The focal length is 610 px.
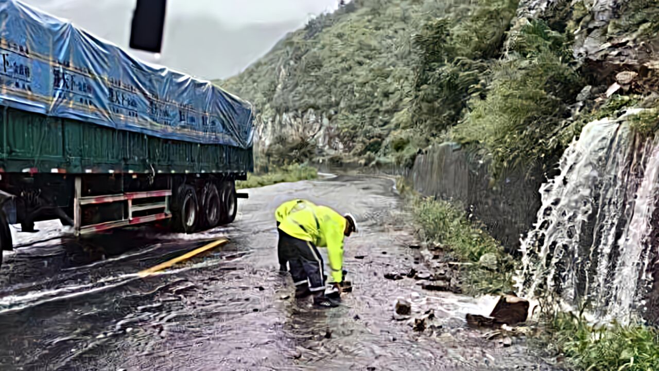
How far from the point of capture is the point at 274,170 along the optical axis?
167 feet

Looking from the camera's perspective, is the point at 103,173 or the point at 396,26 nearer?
the point at 103,173

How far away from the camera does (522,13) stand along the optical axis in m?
12.7

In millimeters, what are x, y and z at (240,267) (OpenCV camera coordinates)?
(-1364, 1246, 9273)

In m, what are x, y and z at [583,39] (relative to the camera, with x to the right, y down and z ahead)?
(3.49, -2.01, 8.34)

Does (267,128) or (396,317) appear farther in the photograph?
(267,128)

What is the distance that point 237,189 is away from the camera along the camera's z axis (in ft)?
96.4

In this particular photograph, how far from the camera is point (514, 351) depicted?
5379mm

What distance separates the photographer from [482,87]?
1446 centimetres

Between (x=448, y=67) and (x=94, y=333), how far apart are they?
1343cm

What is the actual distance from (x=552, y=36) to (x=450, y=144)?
5.83m

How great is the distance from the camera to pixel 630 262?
5.42 m

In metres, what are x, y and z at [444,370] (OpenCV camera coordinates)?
(0.95, 1.52, 5.02)

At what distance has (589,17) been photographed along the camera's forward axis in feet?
28.4

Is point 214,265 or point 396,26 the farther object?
point 396,26

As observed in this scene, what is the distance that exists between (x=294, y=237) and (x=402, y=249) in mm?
4825

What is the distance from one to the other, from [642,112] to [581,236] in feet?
4.70

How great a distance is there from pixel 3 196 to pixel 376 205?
49.1 ft

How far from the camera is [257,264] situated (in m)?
9.48

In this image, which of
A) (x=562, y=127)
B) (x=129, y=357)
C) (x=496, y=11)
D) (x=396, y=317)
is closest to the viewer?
(x=129, y=357)

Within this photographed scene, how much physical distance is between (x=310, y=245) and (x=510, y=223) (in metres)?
3.60

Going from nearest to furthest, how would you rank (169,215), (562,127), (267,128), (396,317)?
(396,317), (562,127), (169,215), (267,128)

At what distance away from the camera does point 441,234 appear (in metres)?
11.7
